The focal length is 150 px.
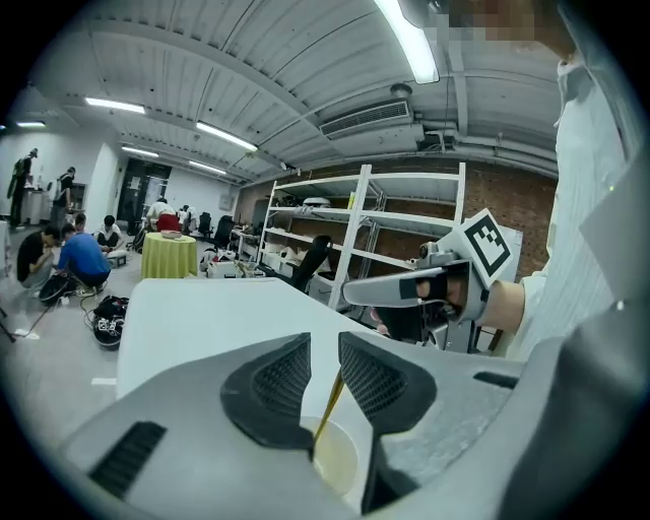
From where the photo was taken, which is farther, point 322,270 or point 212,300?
point 322,270

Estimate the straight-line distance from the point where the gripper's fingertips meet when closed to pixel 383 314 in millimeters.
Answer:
91

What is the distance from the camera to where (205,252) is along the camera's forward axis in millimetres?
2553

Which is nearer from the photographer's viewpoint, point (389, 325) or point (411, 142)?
point (389, 325)

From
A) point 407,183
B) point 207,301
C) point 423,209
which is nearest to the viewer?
point 207,301

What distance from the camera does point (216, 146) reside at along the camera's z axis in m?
3.18

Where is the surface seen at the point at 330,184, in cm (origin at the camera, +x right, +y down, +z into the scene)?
(6.6, -109.9, 213.8)

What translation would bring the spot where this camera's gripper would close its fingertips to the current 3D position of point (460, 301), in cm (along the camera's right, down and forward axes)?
(12.9, -1.0, 1.5)

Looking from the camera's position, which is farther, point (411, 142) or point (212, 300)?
point (411, 142)

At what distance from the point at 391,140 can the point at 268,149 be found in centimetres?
305.5

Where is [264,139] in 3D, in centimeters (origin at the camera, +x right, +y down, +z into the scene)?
(-130.5, -253.3, 266.1)

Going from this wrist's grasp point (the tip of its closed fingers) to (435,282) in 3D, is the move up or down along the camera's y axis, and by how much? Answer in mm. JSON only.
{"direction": "up", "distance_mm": 30}

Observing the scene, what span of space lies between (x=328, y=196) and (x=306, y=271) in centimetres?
185.7

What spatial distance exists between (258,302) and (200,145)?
17.629 feet

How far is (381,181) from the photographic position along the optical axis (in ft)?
5.33

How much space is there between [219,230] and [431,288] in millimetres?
5132

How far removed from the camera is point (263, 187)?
4753mm

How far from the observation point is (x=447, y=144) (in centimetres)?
138.6

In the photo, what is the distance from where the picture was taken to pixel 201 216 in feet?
16.43

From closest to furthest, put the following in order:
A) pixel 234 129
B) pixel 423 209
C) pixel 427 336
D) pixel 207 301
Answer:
pixel 427 336, pixel 207 301, pixel 423 209, pixel 234 129

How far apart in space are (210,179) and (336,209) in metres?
6.12

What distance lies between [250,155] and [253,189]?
8.124 feet

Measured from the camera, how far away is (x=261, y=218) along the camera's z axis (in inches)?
149.36

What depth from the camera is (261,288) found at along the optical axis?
2.086 feet

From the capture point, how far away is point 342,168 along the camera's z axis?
2.75 m

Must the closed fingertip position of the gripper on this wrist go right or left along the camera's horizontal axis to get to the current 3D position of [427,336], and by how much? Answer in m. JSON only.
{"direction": "right", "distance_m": 0.116}

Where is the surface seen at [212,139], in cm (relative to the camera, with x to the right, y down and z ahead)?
(-287.6, -303.1, 278.8)
